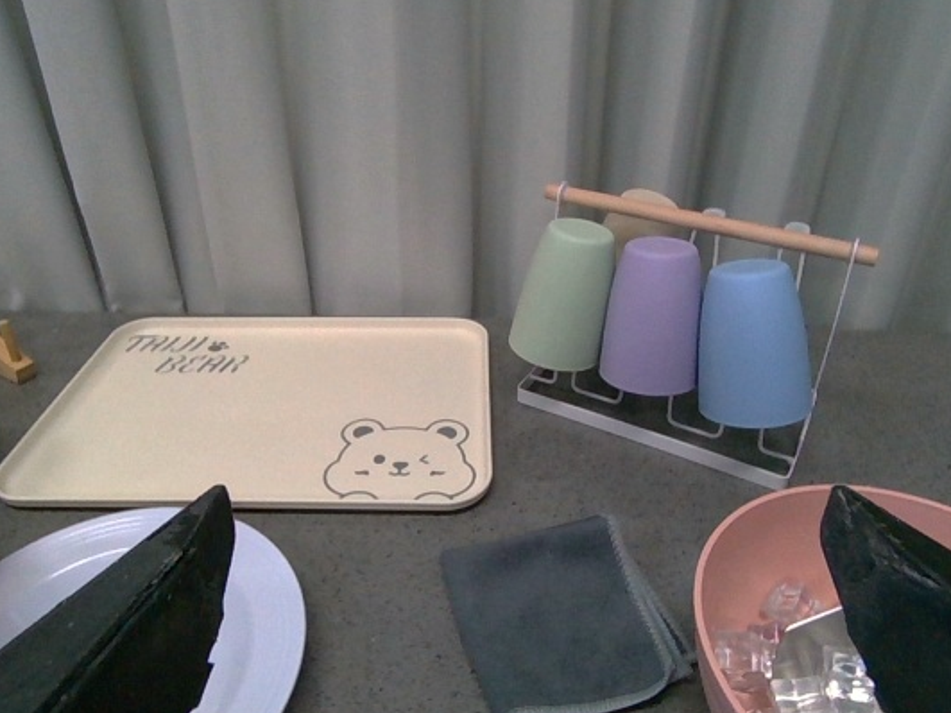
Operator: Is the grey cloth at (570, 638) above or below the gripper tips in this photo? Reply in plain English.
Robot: In the photo, the grey cloth at (570, 638) is below the gripper tips.
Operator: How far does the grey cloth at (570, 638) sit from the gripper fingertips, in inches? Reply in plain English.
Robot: From the end effector fingertips to the grey cloth at (570, 638) it is 13.9 in.
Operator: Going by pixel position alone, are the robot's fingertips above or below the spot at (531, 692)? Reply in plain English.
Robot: In the photo, the robot's fingertips are above the spot at (531, 692).
